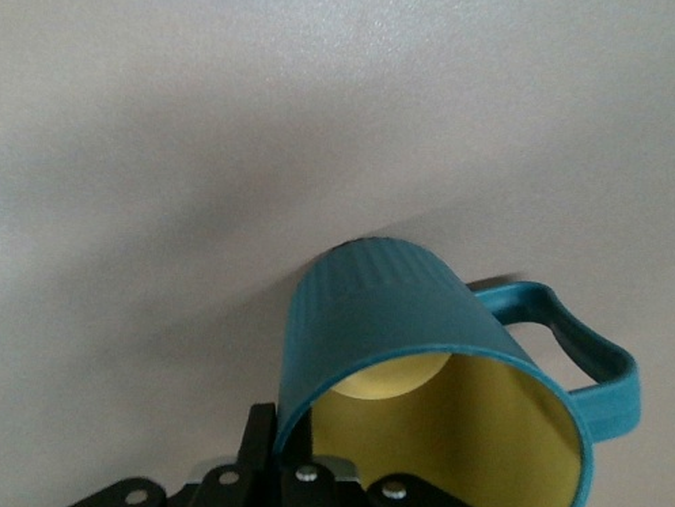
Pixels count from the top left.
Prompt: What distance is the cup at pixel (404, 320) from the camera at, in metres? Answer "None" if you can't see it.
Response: around 0.144 m

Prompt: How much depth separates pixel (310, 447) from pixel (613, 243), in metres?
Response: around 0.094 m

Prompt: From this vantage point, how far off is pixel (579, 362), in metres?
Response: around 0.181 m

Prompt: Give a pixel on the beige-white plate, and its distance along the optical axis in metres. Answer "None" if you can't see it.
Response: None

